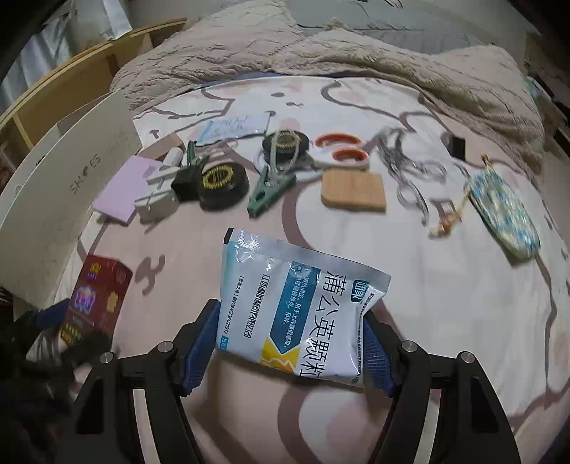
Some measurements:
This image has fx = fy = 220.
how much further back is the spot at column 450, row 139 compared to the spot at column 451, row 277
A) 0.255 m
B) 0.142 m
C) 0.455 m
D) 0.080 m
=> D) 0.080 m
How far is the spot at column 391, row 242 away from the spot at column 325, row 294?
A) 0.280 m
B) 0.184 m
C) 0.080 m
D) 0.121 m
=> C) 0.080 m
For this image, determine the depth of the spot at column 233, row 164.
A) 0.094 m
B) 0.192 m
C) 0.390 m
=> B) 0.192 m
